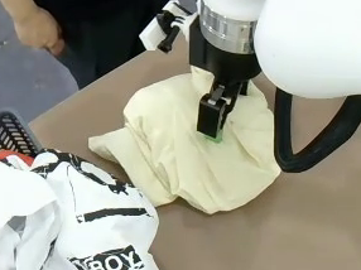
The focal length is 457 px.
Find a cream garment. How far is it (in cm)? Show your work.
Position in the image: (193, 148)
Edges: (143, 88), (254, 199)
Apparent size = √((254 - 143)² + (199 - 88)²) = 157 px
True size ≈ 21.5 cm
Depth = focal length · true size / apparent size = 457 · 21.5 / 157 = 62.6 cm
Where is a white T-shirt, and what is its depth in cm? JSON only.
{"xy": [48, 266], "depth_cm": 46.5}
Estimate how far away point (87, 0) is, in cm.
81.6
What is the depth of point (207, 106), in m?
0.526
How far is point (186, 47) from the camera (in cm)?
72.0
